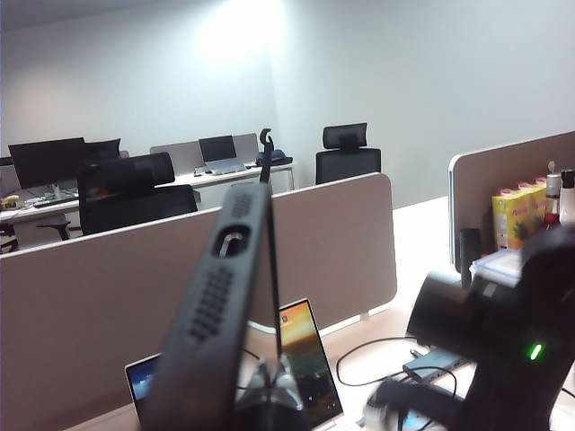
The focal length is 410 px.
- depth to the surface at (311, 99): 430.7 cm.
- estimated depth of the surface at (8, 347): 62.8 cm.
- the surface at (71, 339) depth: 67.0 cm.
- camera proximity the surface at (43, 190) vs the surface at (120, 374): The surface at (120, 374).
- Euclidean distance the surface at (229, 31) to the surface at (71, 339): 472.4 cm.
